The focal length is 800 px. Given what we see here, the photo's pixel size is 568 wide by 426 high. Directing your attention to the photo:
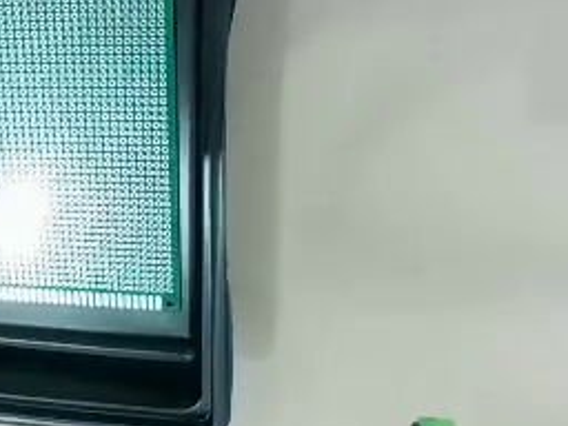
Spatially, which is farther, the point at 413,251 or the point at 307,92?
the point at 413,251

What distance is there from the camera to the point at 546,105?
0.748 feet

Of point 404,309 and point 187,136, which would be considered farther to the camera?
point 404,309

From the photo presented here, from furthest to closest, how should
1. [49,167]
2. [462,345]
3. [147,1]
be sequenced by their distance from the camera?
[462,345], [49,167], [147,1]

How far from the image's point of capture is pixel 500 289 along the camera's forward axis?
0.832 ft

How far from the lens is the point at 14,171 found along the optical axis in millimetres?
238

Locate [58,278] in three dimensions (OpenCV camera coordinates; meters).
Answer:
(-0.074, 0.022, 0.254)

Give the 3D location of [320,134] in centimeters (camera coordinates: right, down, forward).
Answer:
(1.1, -2.3, 23.3)

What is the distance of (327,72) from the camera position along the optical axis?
225mm

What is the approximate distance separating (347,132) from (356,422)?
108 mm

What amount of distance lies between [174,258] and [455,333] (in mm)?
97

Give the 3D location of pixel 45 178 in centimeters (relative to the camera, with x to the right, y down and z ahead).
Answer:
(-7.4, -1.1, 23.9)

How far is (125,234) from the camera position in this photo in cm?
24.6

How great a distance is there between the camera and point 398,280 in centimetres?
25.2

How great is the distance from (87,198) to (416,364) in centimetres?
12.3

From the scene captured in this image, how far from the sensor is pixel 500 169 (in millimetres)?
237

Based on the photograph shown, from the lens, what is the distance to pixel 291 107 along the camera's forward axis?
9.05 inches

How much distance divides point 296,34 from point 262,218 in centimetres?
5.8

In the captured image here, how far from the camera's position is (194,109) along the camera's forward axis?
0.228 metres

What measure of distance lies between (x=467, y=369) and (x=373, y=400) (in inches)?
1.35

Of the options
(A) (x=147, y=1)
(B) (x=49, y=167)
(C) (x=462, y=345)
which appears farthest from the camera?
(C) (x=462, y=345)

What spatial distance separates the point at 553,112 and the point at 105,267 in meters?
0.149

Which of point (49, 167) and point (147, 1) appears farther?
point (49, 167)
